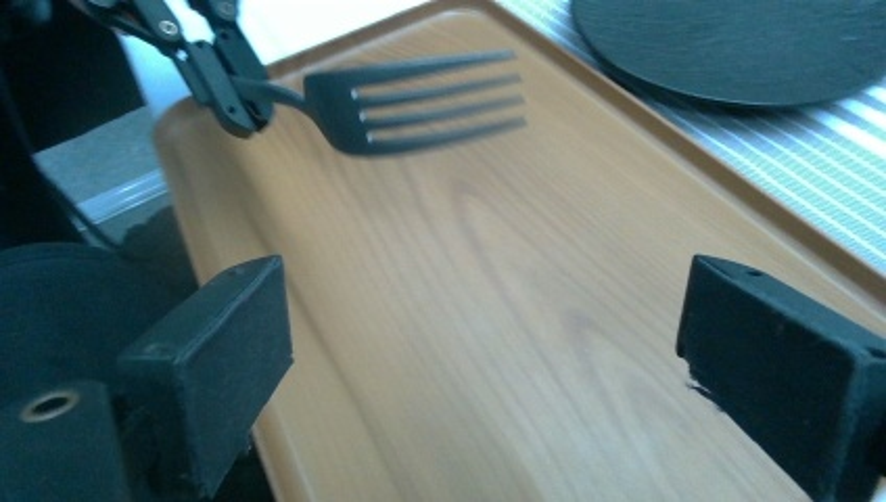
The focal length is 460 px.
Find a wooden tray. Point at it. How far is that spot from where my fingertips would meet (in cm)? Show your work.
Where the fingertips would meet: pixel (478, 277), depth ≈ 11.2 cm
Wooden tray: pixel (487, 256), depth ≈ 23.2 cm
Forward = object depth − fingertip depth = 23.2 − 11.2 = 12.0 cm
Right of the fingertips ≈ 1.4 cm
Down from the fingertips ≈ -0.4 cm
Total distance = √(forward² + right² + down²) = √(12.0² + 1.4² + (-0.4)²) = 12.1 cm
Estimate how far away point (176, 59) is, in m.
0.186
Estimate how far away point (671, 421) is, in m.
0.183
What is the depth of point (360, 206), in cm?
25.7
